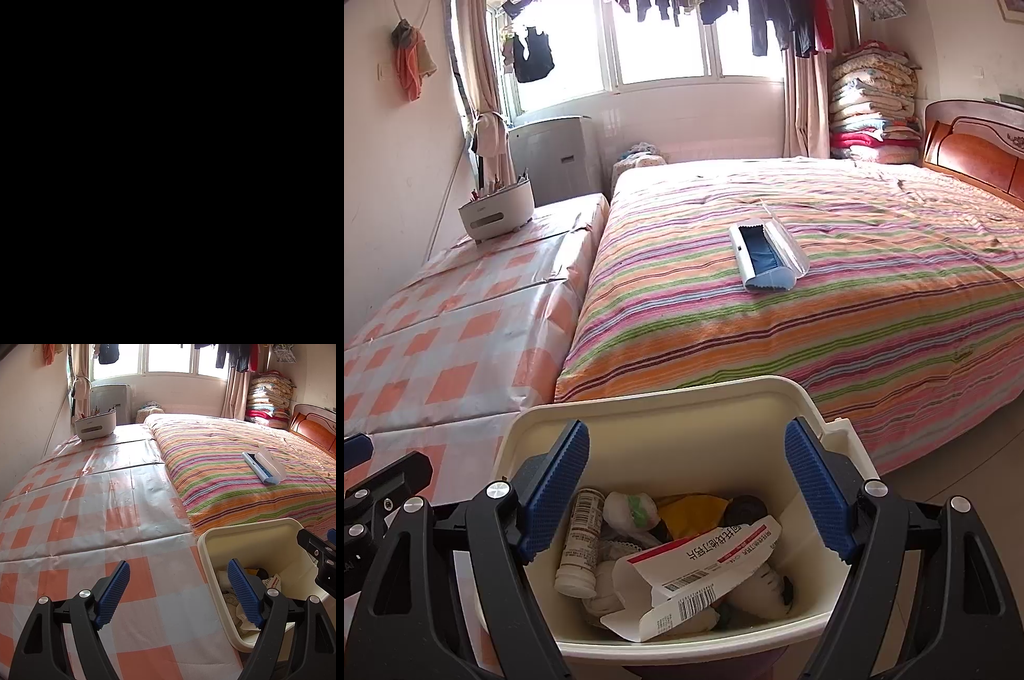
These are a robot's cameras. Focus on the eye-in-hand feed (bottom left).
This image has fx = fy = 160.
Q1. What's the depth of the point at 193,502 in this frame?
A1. 32 cm

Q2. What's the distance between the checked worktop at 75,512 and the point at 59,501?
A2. 7 cm

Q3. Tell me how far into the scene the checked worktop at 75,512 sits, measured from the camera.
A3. 26 cm

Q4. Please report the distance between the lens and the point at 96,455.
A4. 48 cm

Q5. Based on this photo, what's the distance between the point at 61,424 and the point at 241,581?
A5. 158 cm

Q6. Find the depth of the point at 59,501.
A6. 29 cm

